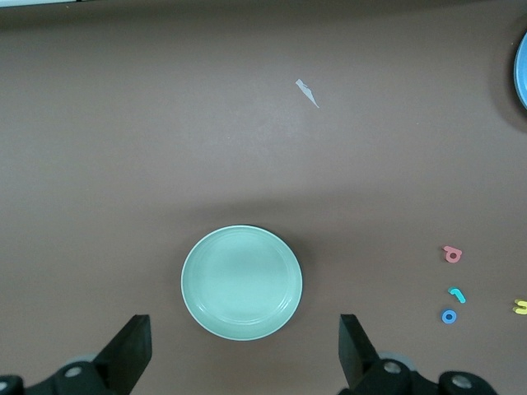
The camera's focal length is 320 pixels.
Query: Tell me the along-axis distance from the gripper's tips to the green plate at x=240, y=281. (in mm)
Result: 370
Query: sideways move needed to align with the green plate at x=240, y=281, in mm?
Result: 33 left
